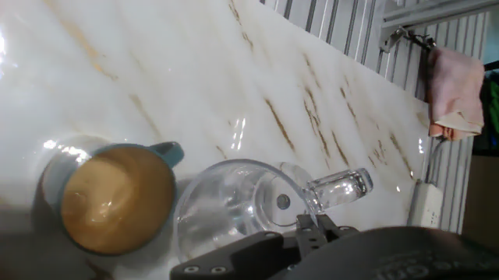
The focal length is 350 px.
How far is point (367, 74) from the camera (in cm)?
60.6
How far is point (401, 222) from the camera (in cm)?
67.8
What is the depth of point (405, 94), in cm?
68.0
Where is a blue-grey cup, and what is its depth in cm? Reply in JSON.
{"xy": [110, 187], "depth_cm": 34.8}
